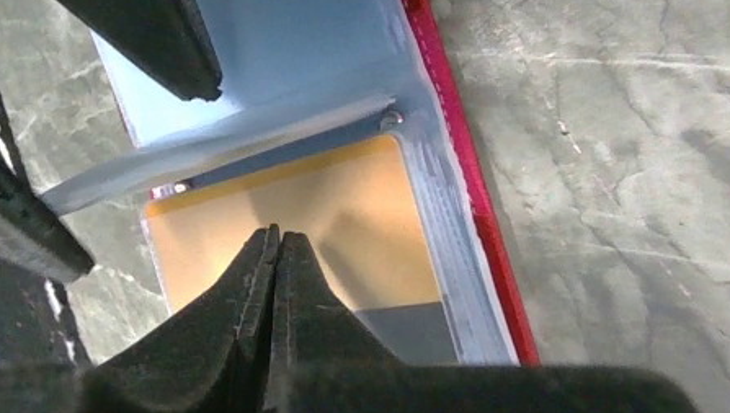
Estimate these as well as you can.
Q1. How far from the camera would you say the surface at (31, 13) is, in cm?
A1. 22.4 cm

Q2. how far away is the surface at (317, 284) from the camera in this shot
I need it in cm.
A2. 10.9 cm

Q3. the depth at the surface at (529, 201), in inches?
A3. 5.8 in

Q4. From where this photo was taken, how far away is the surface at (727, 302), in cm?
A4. 13.2 cm

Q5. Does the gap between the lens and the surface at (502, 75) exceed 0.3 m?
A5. no

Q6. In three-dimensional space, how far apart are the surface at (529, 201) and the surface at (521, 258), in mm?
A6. 13 mm

